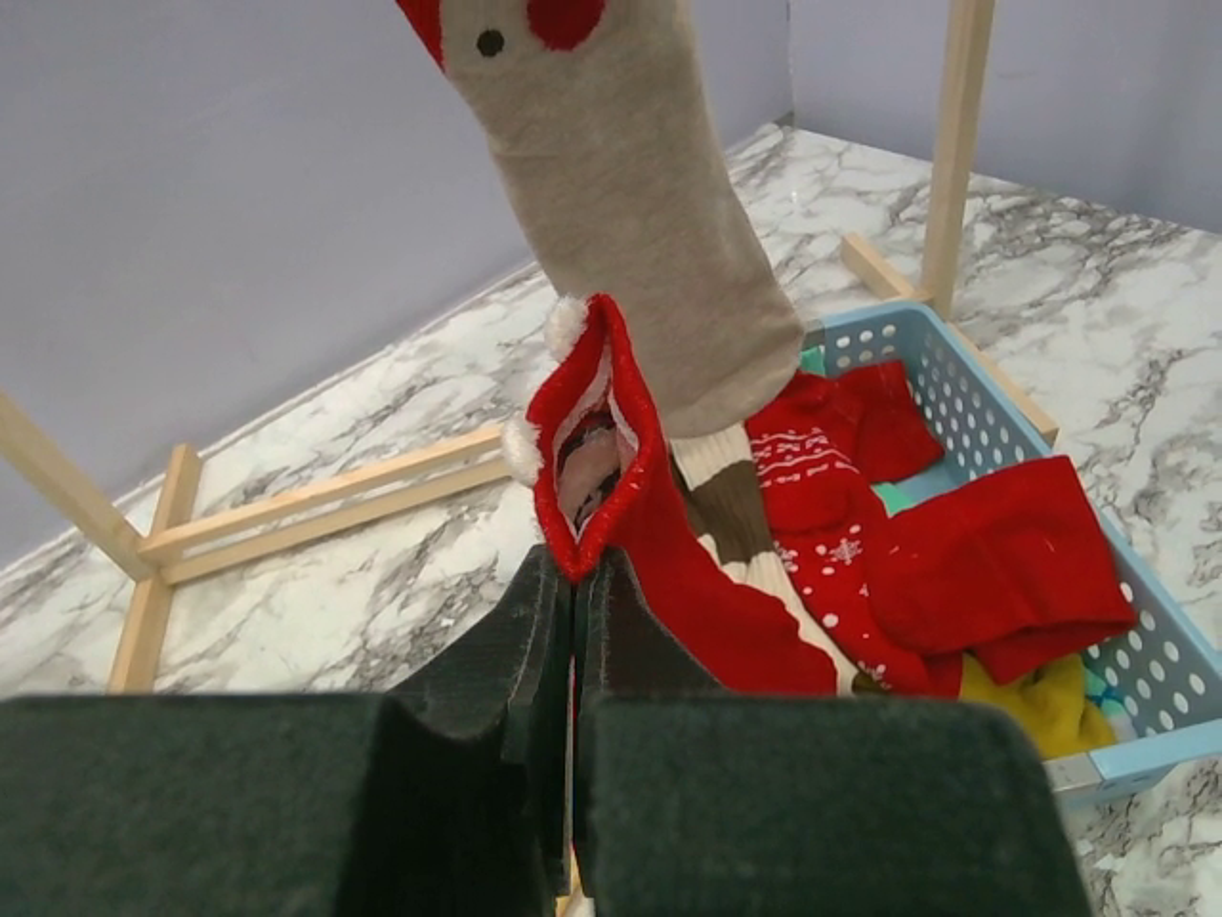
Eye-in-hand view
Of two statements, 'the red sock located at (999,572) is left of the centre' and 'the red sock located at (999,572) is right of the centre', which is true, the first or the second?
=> the second
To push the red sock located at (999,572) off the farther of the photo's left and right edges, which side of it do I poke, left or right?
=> right
